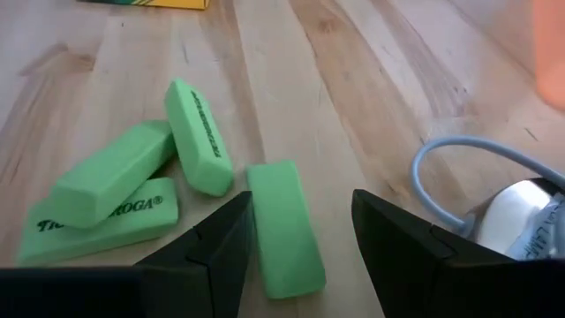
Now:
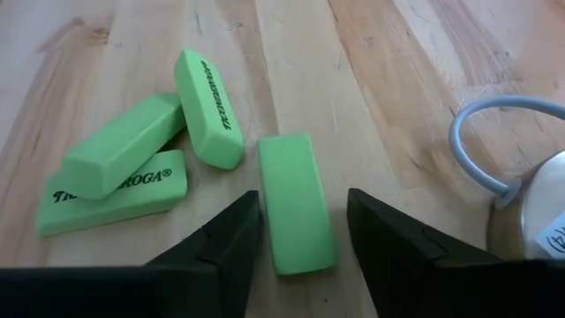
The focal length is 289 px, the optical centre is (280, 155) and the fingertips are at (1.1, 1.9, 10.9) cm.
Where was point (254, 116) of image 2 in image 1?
[242, 144]
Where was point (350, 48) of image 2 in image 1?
[330, 81]
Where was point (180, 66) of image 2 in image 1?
[171, 95]
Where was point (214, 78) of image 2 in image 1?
[203, 107]
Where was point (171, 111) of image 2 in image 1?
[162, 139]
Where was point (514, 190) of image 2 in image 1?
[469, 224]
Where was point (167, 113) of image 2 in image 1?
[158, 141]
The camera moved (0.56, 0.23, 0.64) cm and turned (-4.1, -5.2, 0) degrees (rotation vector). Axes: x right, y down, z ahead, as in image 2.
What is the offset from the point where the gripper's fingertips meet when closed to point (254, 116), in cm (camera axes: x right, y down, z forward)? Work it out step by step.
Same point in image 1: (242, 144)
Lens distortion: small
Without the rotation = (242, 144) rotated by (4.1, 5.2, 0) degrees = (268, 123)
Parallax in x = 268 − 254 = 14 px
Pixels from centre = 268 − 280 = -12 px
Depth = (focal length × move right − pixels from centre × move ahead) / parallax = (289 × 0.56 − (-12) × 0.64) / 14 = (161.84 − (-7.68)) / 14 = 169.52 / 14 = 12.1 cm
Right of the camera = (x − centre x) × depth / focal length = (254 − 280) × 12.1 / 289 = -1.1 cm
Down from the camera = (y − centre y) × depth / focal length = (116 − 155) × 12.1 / 289 = -1.6 cm
Offset = (right, down, depth) − fingertips = (-1.1, -1.6, 12.1) − (1.1, 1.9, 10.9) = (-2.2, -3.5, 1.2) cm
Would closing now pinch that exact spot? no
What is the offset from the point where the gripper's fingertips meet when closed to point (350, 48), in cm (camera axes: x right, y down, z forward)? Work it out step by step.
Same point in image 1: (330, 81)
Lens distortion: small
Without the rotation = (330, 81) rotated by (4.1, 5.2, 0) degrees = (359, 57)
Parallax in x = 359 − 350 = 9 px, too small to triangulate
Estimated depth ≈ 14.2 cm
Right of the camera = (x − centre x) × depth / focal length = (350 − 280) × 14.2 / 289 = 3.4 cm
Down from the camera = (y − centre y) × depth / focal length = (48 − 155) × 14.2 / 289 = -5.3 cm
Offset = (right, down, depth) − fingertips = (3.4, -5.3, 14.2) − (1.1, 1.9, 10.9) = (2.3, -7.2, 3.3) cm
Would closing now pinch that exact spot? no
